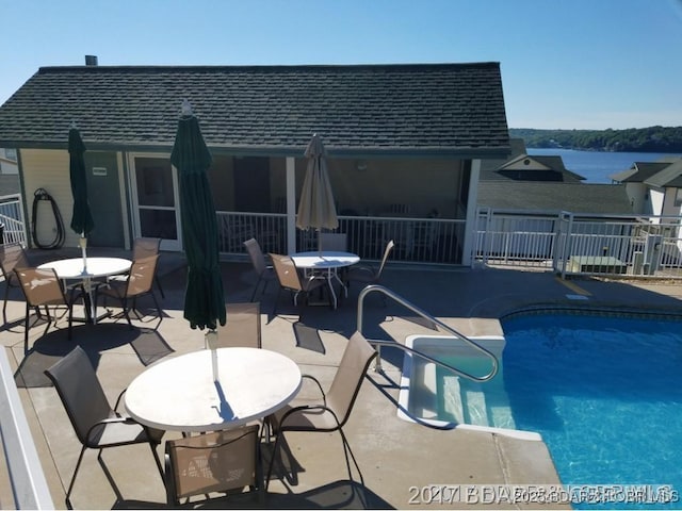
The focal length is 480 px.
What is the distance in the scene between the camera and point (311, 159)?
24.1ft

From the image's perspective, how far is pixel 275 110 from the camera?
10586mm

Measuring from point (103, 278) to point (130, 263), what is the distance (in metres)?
1.21

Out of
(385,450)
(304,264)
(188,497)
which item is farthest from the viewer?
(304,264)

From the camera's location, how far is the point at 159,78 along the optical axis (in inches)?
467

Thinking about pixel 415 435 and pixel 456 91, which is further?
pixel 456 91

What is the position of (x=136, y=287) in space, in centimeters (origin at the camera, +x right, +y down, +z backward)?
(-271, 43, -630)

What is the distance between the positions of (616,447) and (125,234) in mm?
9836

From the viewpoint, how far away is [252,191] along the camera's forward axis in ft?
44.4

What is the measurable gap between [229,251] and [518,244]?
622 centimetres

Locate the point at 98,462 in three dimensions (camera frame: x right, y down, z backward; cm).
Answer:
(-181, 155, -355)

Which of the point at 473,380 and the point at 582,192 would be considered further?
the point at 582,192

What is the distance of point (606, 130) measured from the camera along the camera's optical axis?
252ft

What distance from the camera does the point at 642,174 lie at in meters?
35.7

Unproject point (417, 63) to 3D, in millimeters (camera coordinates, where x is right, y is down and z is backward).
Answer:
(1787, -4512, -11148)

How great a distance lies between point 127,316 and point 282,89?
23.4ft

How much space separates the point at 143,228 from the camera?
10703 millimetres

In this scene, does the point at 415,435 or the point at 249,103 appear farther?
the point at 249,103

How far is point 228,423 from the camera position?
291 cm

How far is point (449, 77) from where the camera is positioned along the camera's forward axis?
10.8m

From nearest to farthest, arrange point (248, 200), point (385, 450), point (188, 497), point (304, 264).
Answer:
point (188, 497) → point (385, 450) → point (304, 264) → point (248, 200)

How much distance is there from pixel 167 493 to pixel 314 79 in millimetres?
10294

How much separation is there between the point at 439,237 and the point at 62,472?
8534 mm
